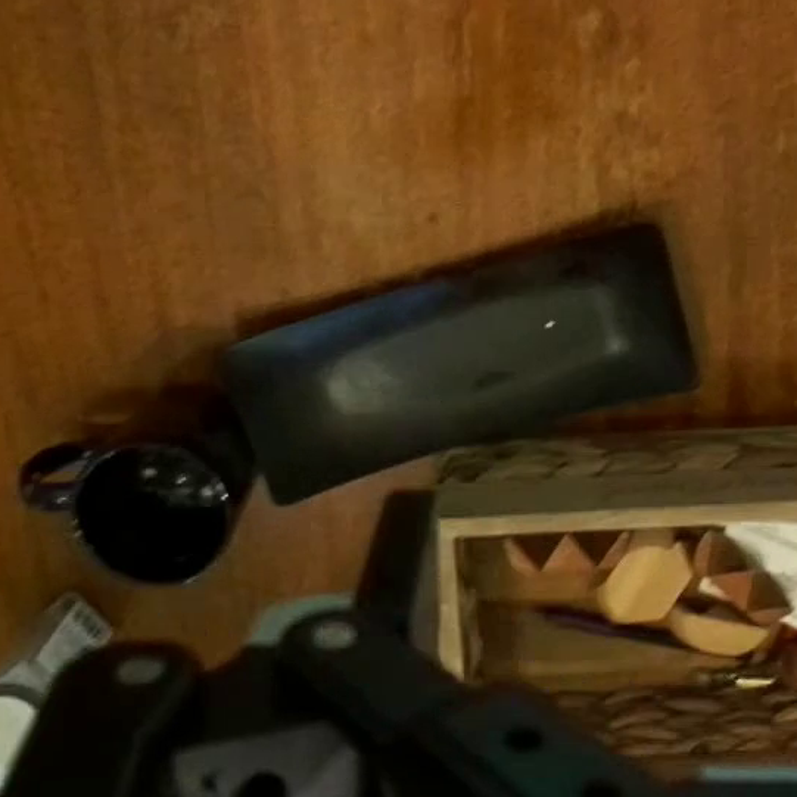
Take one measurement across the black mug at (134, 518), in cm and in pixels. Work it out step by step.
True size ≈ 7.2 cm
Opposite edges: (134, 442), (134, 579)
Size in pixels = 579 − 442 = 137 px
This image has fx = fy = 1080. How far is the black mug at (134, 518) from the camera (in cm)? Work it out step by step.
Depth = focal length × true size ÷ size in pixels = 1080 × 7.2 ÷ 137 = 56.8 cm
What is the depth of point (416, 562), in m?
0.134
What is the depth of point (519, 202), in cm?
60.4
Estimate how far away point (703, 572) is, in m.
0.640
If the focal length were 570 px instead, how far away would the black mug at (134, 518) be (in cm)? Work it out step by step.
Depth = focal length × true size ÷ size in pixels = 570 × 7.2 ÷ 137 = 30.0 cm
